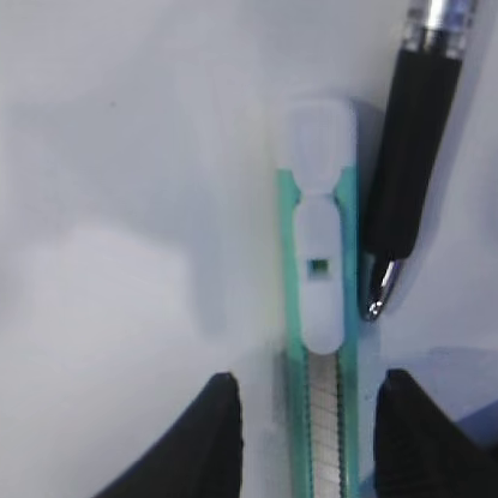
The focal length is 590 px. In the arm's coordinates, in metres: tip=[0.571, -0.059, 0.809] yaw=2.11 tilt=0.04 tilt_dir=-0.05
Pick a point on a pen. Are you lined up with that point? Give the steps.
Pen: pixel (430, 60)
Where the gripper would land: (305, 369)
Gap right in the picture: about 0.022 m
Gap up in the picture: about 0.062 m
Picture right, in the arm's axes = (cos(yaw), sin(yaw)) = (cos(2.11), sin(2.11)) = (-0.513, 0.858)
Picture up, in the arm's axes = (-sin(yaw), cos(yaw)) = (-0.858, -0.513)
Move = gap right * picture right + gap up * picture up = 0.022 * (-0.513, 0.858) + 0.062 * (-0.858, -0.513) = (-0.064, -0.013) m
Goal = tip + move = (0.571, -0.059) + (-0.064, -0.013) = (0.507, -0.072) m
Distance to move = sqrt((-0.064)^2 + (-0.013)^2) = 0.065 m
Lined up (within 0.02 m)? 0.065 >= 0.02, so no
